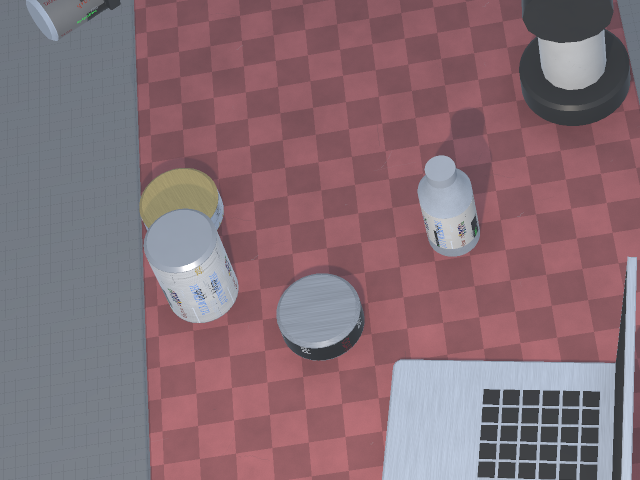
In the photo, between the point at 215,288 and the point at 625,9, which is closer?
the point at 215,288

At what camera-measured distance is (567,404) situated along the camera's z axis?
1.765m

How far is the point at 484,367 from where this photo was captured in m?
1.802

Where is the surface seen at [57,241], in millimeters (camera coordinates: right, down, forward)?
(-388, 2, 2744)

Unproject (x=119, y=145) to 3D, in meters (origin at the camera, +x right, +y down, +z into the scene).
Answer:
(-0.304, -0.143, 2.817)

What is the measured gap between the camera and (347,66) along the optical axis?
6.685 ft

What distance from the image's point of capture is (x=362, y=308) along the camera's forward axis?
73.33 inches

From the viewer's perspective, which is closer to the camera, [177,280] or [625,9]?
[177,280]

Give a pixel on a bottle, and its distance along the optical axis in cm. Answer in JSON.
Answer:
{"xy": [448, 208], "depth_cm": 181.4}

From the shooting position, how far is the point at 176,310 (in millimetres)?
1888

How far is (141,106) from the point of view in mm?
2058

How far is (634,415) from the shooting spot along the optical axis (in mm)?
1762

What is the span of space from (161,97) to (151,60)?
55 millimetres

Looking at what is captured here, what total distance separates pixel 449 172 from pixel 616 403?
0.912 feet

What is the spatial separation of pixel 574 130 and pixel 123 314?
3.043ft

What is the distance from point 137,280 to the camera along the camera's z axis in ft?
8.806

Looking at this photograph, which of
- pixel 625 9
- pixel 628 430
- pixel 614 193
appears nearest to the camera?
pixel 628 430

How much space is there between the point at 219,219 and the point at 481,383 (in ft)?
1.123
